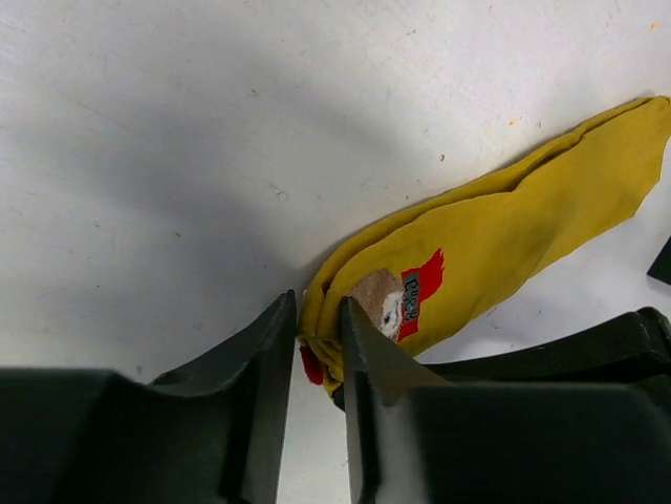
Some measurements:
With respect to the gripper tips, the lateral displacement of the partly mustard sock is 0.06 m to the right.
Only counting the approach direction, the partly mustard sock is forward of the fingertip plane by 0.04 m.
